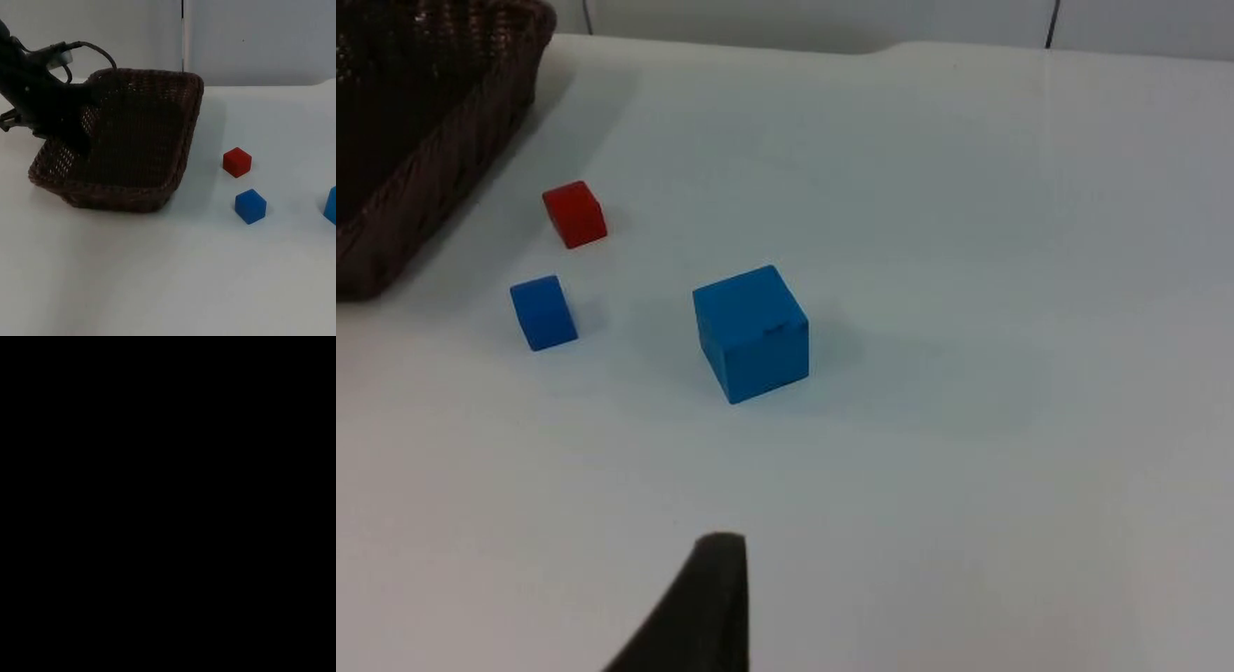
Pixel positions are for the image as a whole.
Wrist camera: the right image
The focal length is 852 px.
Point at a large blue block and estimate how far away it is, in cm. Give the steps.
Pixel: (750, 335)
Opposite edges: (733, 276), (774, 388)
Span in pixels = √((774 − 733)² + (388 − 276)²) = 119 px
Real span ≈ 6.9 cm
Distance = focal length × real span ÷ span in pixels = 852 × 6.9 ÷ 119 = 49.4 cm
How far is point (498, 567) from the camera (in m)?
0.421
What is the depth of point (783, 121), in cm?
66.3
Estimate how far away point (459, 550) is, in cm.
42.7
